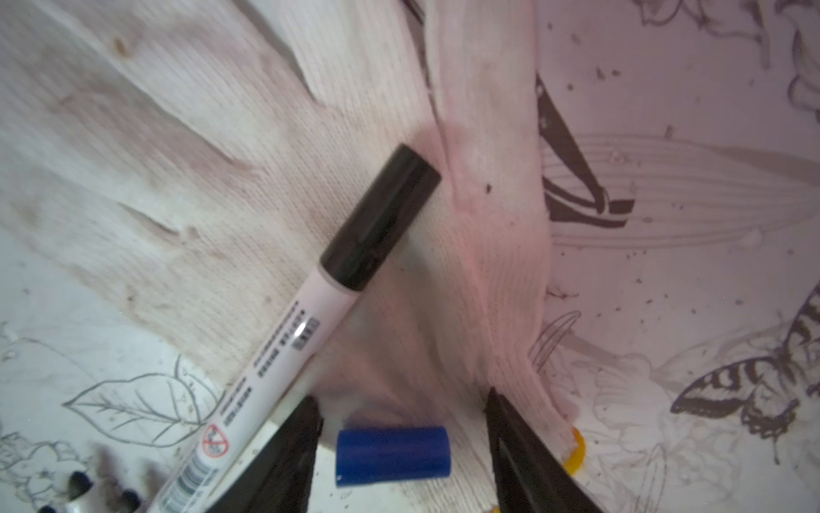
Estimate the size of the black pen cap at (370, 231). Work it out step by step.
True size ≈ 3.5 cm
Edges: (336, 281), (422, 158)
Apparent size = √((422 − 336)² + (281 − 158)²) = 150 px
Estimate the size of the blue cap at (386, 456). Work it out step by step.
True size ≈ 3.5 cm
Edges: (336, 458), (449, 454)
Apparent size = √((449 − 336)² + (458 − 454)²) = 113 px
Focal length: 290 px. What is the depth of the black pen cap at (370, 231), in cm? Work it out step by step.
Distance from the camera = focal length × true size ÷ apparent size = 290 × 3.5 ÷ 150 = 6.8 cm
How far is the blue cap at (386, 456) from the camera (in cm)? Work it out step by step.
Distance from the camera = focal length × true size ÷ apparent size = 290 × 3.5 ÷ 113 = 9.0 cm
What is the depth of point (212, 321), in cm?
8.7
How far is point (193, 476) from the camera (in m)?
0.085
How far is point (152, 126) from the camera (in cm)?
7.1
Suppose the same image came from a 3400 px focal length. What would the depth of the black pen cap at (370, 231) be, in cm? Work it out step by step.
Distance from the camera = focal length × true size ÷ apparent size = 3400 × 3.5 ÷ 150 = 79.3 cm
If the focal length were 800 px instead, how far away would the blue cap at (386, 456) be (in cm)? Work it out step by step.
Distance from the camera = focal length × true size ÷ apparent size = 800 × 3.5 ÷ 113 = 24.8 cm
